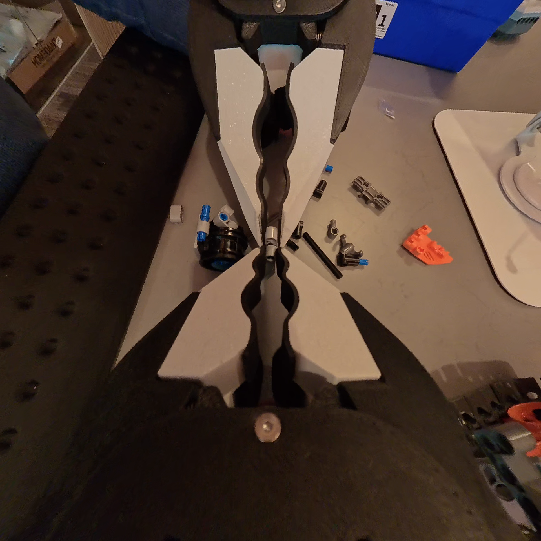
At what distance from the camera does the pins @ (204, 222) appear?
~13.8 cm
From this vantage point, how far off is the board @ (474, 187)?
~22.3 cm
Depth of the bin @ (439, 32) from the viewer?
~25.5 cm
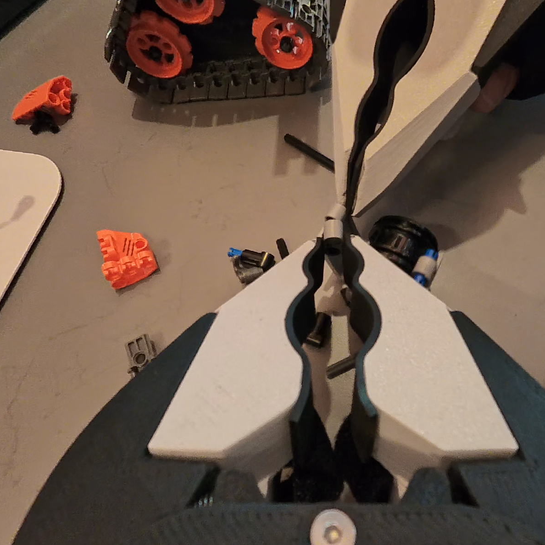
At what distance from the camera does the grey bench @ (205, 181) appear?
~22.4 cm
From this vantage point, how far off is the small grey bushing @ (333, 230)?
~13.6 cm
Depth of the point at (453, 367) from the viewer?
~7.3 cm
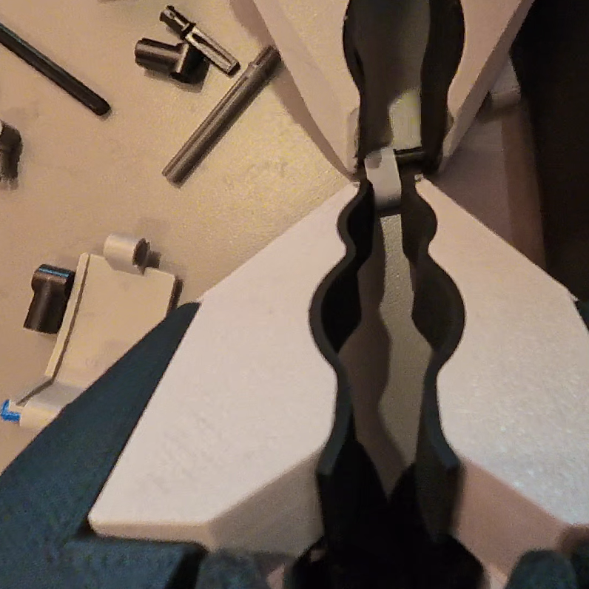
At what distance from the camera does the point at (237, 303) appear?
~9.7 cm
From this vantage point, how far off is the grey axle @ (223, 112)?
~15.4 cm
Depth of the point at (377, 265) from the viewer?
~15.0 cm
